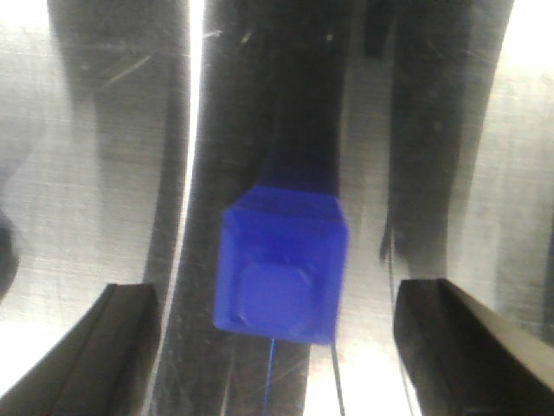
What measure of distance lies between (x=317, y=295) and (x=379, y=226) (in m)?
0.085

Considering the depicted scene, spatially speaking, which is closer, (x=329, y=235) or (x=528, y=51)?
(x=329, y=235)

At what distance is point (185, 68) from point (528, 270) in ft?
0.646

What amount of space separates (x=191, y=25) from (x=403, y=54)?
10.4 centimetres

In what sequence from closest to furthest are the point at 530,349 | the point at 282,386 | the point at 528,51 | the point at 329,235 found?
the point at 530,349
the point at 329,235
the point at 528,51
the point at 282,386

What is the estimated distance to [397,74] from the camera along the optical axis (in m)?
0.208

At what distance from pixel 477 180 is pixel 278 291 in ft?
0.413

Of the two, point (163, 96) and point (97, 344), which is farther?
point (163, 96)

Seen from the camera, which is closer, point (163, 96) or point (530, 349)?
point (530, 349)

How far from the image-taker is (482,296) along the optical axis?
0.714ft

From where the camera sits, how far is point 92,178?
22.6 centimetres

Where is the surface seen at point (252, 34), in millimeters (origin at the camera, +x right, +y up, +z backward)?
(-12, 79, -212)

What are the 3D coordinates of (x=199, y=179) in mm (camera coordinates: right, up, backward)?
(-40, 8, -222)

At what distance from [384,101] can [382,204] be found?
5.1cm

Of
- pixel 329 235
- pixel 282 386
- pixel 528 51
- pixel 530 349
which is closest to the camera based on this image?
pixel 530 349

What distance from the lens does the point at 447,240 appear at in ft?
0.707

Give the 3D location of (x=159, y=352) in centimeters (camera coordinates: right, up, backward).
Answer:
(-6.1, -8.2, -22.4)

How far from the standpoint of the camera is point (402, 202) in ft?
0.704

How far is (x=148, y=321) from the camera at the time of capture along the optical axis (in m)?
0.097

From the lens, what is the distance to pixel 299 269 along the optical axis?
14.0cm

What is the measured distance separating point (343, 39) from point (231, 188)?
9.2 cm

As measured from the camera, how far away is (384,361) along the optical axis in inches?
8.87

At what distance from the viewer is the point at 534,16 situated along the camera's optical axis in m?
0.200
